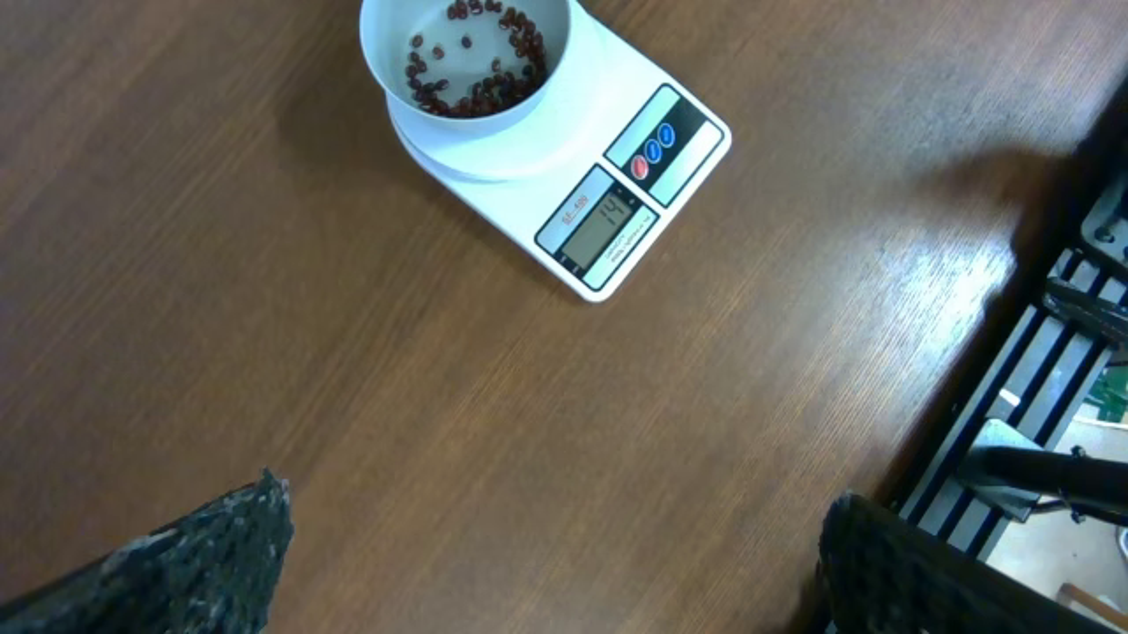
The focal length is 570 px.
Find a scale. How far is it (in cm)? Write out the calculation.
Position in the image: (582, 178)
Edge pixels: (483, 217), (624, 43)
Size in the image = √((624 - 483)² + (217 - 43)²) = 224 px
Real size ≈ 15.3 cm
Distance from the camera = focal length × real size / size in the image = 570 × 15.3 / 224 = 38.9 cm
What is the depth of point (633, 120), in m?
0.382
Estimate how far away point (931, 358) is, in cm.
38.5
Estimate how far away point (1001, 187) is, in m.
0.400
